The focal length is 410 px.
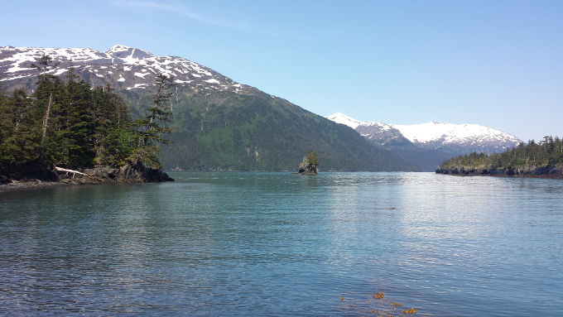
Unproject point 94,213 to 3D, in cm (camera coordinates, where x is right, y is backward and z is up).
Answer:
(-2954, -6425, -865)

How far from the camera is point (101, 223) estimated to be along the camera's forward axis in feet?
177

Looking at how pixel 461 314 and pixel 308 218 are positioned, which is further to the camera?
pixel 308 218

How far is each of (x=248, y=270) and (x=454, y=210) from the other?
186 ft

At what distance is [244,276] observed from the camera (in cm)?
2969

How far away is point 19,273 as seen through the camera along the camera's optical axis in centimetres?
2933

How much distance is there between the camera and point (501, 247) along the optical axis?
135 feet

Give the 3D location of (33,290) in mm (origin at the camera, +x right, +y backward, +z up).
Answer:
(-15658, -25641, -8365)

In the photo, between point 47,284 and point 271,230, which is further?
point 271,230

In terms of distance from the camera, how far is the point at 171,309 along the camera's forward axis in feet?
74.9

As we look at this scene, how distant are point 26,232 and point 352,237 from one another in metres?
37.0

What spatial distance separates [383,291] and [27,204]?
6934 cm

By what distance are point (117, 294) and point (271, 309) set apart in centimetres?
1004

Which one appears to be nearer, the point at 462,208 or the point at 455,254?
the point at 455,254

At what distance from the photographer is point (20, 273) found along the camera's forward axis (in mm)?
29344

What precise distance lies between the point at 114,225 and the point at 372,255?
112 ft

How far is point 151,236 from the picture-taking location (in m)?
46.1

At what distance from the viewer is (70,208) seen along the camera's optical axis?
67938mm

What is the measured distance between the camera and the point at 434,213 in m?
70.7

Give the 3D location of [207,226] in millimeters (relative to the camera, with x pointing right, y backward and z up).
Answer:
(-9866, -54062, -9039)

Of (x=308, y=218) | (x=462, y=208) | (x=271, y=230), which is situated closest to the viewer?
(x=271, y=230)

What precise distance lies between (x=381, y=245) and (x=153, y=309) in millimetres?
25820

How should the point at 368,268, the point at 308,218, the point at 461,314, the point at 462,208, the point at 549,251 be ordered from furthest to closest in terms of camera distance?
1. the point at 462,208
2. the point at 308,218
3. the point at 549,251
4. the point at 368,268
5. the point at 461,314
